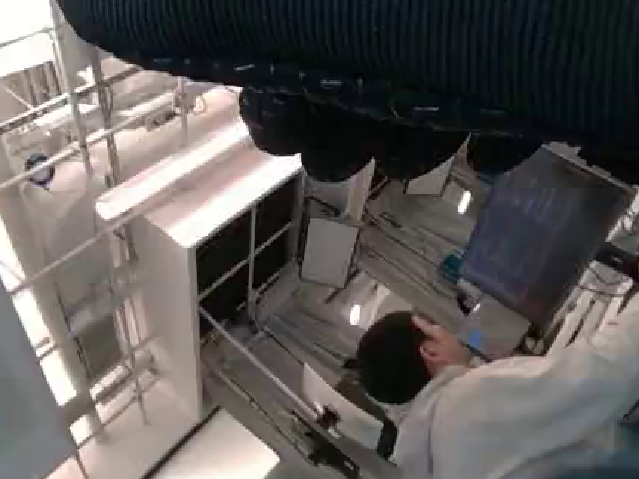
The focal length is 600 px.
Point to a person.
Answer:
(515,415)

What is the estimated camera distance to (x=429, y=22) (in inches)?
2.50

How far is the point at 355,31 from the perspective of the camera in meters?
0.068

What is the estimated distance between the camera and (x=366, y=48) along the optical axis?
6.8 cm

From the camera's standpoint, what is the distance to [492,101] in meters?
0.065

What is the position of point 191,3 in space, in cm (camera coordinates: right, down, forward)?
(-1.6, -3.0, 7.6)

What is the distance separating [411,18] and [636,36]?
2.2cm

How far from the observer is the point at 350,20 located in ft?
0.221

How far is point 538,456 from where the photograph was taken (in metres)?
0.968

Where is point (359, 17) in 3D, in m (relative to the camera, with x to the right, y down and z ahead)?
(0.005, -0.025, 0.067)

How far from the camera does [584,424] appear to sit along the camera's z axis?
94.5 centimetres

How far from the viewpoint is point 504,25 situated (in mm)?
60
